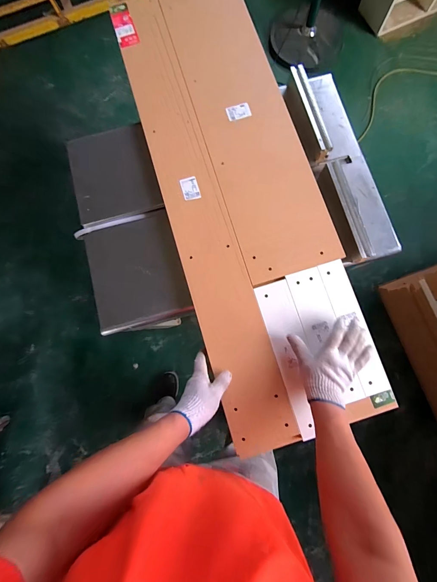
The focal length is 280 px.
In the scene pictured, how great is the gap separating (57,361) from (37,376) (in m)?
0.12

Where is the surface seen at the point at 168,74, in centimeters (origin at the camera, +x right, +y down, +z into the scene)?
(-12.6, -56.4, 68.7)

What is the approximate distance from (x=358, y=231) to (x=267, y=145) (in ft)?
1.00

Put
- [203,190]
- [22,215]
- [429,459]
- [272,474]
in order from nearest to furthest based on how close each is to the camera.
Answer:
[203,190] → [272,474] → [429,459] → [22,215]

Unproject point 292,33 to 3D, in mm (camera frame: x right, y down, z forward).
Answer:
(410, -1406, 1394)

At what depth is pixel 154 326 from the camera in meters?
1.27

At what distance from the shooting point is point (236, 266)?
641 mm

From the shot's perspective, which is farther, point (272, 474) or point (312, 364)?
point (272, 474)

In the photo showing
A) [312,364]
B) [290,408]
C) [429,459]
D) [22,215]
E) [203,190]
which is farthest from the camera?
[22,215]

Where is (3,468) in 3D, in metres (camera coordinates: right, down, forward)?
(-0.977, 0.807, 1.384)

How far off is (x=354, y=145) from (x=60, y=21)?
5.079ft

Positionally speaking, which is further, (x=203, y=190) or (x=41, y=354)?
(x=41, y=354)

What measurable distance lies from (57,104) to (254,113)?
145.9 centimetres

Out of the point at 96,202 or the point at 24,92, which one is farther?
the point at 24,92

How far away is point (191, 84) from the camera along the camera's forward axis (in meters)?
0.69

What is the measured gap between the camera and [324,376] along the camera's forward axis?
53.4 centimetres

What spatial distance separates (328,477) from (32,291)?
62.78 inches

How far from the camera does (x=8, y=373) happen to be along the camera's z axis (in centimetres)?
142.9

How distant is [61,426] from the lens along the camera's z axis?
1.42 m

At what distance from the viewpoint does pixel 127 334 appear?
52.13 inches

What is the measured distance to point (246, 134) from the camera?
2.198ft

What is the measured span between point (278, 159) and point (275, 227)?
0.17 m

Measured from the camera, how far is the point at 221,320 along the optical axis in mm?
633
